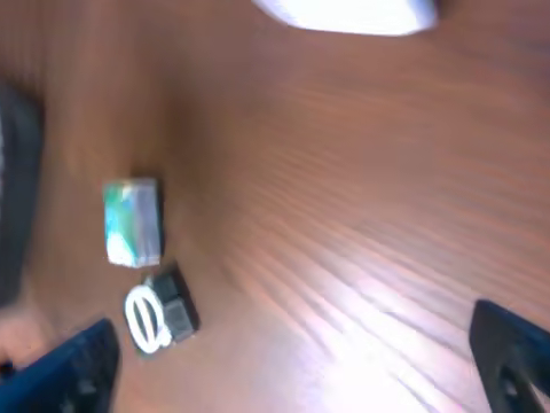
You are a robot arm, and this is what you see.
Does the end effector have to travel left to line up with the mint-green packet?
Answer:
yes
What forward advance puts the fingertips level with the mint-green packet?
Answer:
about 21.6 cm
